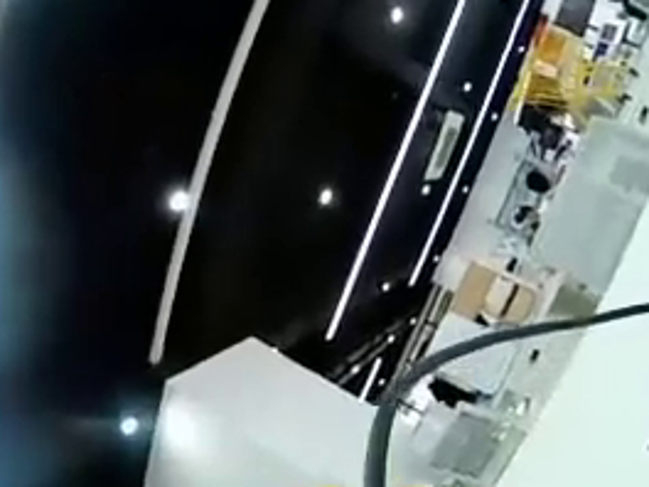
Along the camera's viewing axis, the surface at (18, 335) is 243.5 centimeters out.
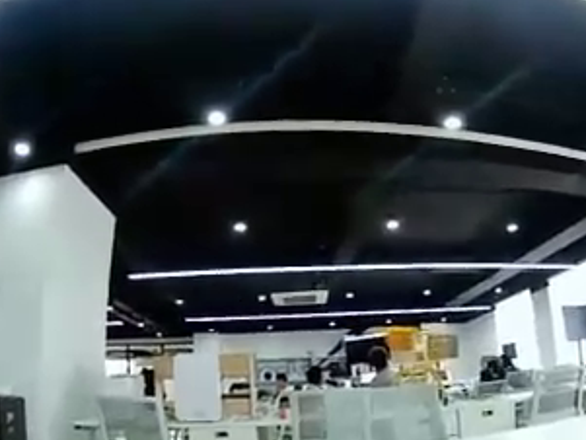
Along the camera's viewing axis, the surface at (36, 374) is 210.5 centimeters out.
